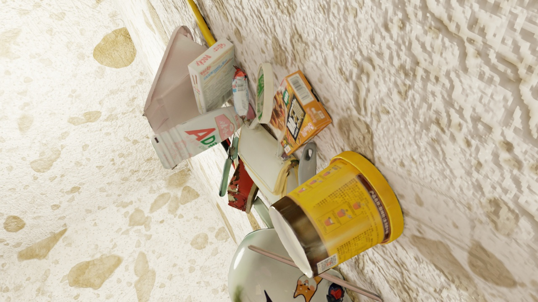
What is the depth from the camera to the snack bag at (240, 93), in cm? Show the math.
Opposite edges: (238, 67), (242, 119)
True span parallel to the image plane ≈ 9.2 cm
Apparent span = sqrt((242 - 238)^2 + (119 - 67)^2) = 52 px
Focal length ≈ 390 px
Depth = focal length * true span / apparent span = 390 * 9.2 / 52 = 69.0 cm
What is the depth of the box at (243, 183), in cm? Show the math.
Opposite edges: (244, 166), (228, 204)
True span parallel to the image plane ≈ 10.1 cm
Apparent span = sqrt((244 - 228)^2 + (204 - 166)^2) = 41 px
Depth = focal length * true span / apparent span = 390 * 10.1 / 41 = 96.1 cm
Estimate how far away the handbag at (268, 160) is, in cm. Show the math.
Opposite edges: (243, 125), (290, 191)
True span parallel to the image plane ≈ 14.5 cm
Apparent span = sqrt((290 - 243)^2 + (191 - 125)^2) = 81 px
Depth = focal length * true span / apparent span = 390 * 14.5 / 81 = 69.8 cm
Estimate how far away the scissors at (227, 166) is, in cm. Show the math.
Opposite edges: (237, 136), (221, 196)
True span parallel to the image plane ≈ 15.1 cm
Apparent span = sqrt((237 - 221)^2 + (196 - 136)^2) = 62 px
Depth = focal length * true span / apparent span = 390 * 15.1 / 62 = 95.0 cm
